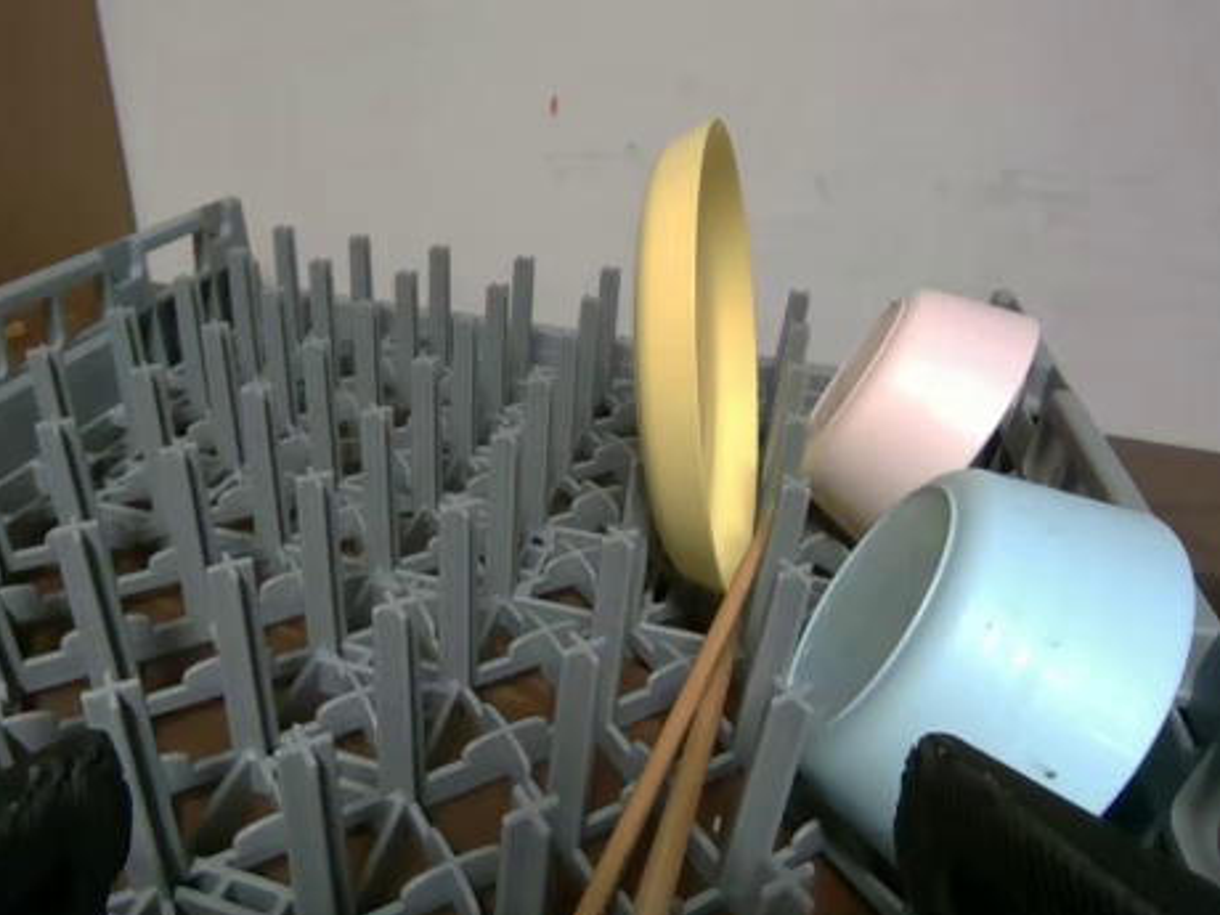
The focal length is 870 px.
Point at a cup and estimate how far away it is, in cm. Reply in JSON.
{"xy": [1001, 627], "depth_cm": 19.3}
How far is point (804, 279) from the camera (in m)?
0.559
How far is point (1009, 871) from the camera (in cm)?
7.2
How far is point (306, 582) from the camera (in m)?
0.317
